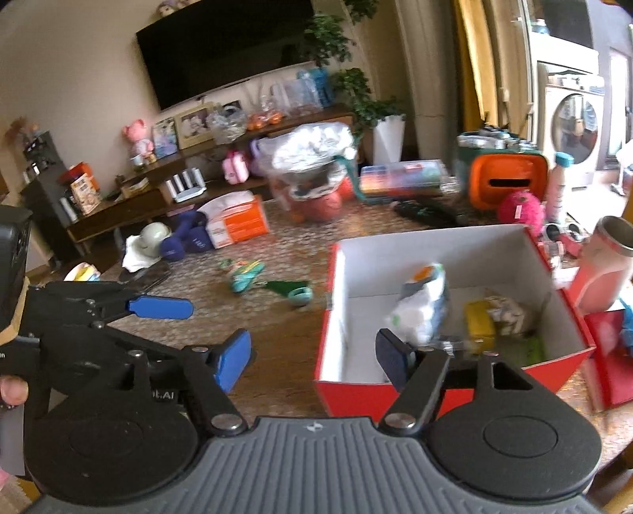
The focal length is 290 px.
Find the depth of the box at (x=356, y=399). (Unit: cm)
25.5 centimeters
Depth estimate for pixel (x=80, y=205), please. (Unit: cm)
192.8 centimeters
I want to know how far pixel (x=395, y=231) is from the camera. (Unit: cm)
57.3 centimeters
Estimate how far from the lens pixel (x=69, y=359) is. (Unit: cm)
9.8 centimeters
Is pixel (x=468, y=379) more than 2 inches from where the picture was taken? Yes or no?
yes
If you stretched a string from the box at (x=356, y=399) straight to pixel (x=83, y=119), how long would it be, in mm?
2816 millimeters
